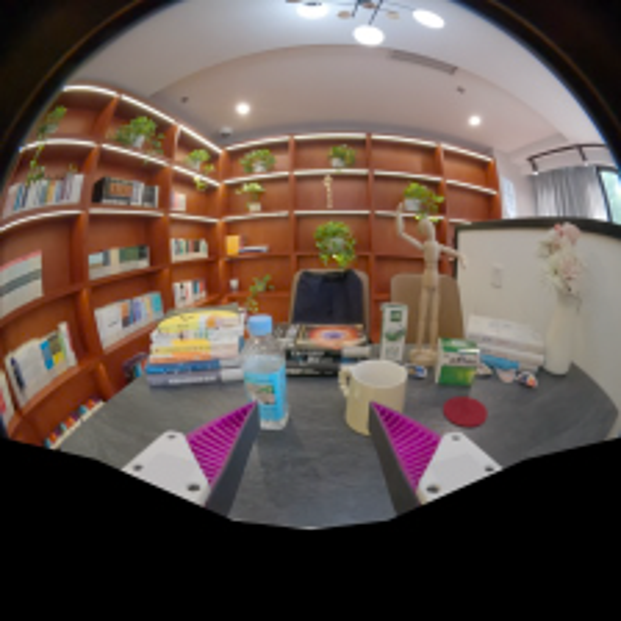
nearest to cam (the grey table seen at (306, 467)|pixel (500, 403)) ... The grey table seen at (306, 467)
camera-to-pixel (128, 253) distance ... 5 feet
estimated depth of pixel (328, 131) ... 7 feet
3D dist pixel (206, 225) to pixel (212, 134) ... 4 feet
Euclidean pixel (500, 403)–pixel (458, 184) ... 8 feet
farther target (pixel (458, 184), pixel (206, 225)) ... Pixel (206, 225)
